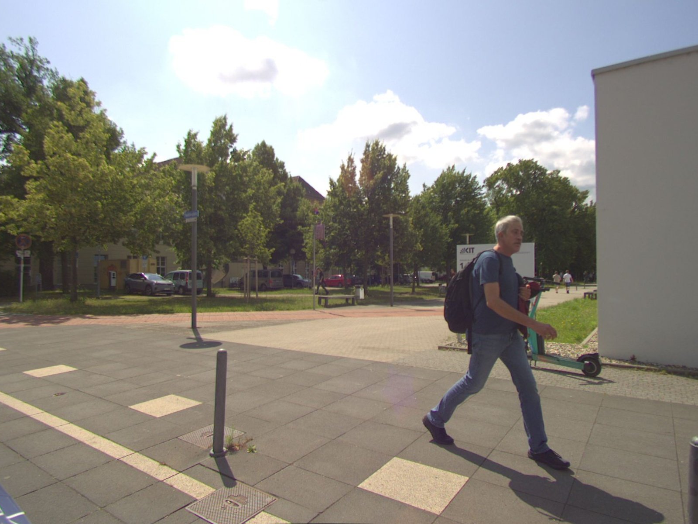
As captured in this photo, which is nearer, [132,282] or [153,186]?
[153,186]

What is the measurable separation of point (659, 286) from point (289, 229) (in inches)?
1443

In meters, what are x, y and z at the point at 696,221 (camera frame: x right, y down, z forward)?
(4.80, -0.55, 6.32)

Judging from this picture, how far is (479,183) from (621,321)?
3118 centimetres

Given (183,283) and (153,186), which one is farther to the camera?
(183,283)

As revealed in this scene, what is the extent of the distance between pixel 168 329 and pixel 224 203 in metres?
12.1

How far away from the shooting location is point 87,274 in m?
39.7

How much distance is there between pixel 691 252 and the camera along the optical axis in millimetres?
6331

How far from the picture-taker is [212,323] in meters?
11.6

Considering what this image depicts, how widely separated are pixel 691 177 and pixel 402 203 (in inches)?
708

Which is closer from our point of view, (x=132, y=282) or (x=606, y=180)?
(x=606, y=180)

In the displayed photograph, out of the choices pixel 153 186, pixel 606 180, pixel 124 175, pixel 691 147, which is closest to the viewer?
pixel 691 147

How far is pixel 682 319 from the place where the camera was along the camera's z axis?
6.39 metres

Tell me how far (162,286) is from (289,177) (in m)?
19.6

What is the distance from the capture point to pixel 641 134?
6680mm

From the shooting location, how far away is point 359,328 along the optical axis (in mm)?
10829

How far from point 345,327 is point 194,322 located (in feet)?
14.4

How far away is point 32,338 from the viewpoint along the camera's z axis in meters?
9.03

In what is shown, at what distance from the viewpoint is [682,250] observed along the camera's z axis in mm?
6403

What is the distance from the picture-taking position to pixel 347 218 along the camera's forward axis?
27.3 metres

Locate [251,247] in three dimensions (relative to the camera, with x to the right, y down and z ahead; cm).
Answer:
(-430, -61, 1884)

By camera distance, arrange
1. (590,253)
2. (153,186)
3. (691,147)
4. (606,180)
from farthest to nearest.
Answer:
(590,253) > (153,186) > (606,180) > (691,147)

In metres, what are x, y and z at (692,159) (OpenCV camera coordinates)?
(4.77, -1.40, 6.35)
